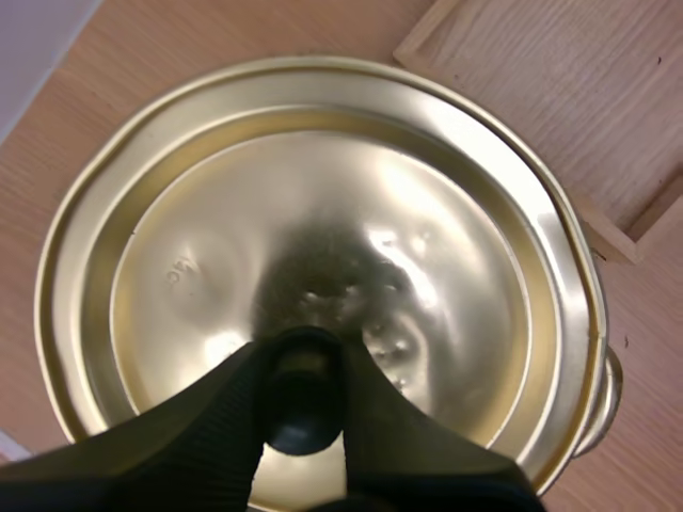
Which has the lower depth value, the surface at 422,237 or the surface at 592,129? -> That's the surface at 422,237.
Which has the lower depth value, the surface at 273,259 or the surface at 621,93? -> That's the surface at 273,259.
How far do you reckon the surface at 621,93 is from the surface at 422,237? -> Around 18 centimetres.
